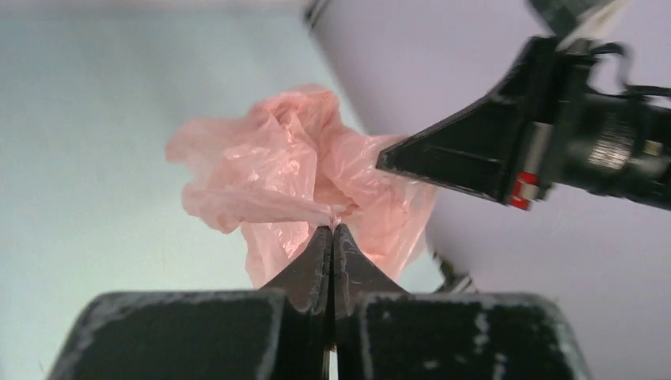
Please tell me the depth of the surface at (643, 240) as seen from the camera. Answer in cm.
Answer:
52.3cm from the camera.
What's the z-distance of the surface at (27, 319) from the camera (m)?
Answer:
Looks like 0.371m.
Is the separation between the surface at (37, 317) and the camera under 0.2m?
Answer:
No.
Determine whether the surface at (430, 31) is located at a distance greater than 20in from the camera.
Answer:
Yes.
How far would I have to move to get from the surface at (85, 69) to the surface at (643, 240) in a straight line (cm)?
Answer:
The distance is about 87.9cm.
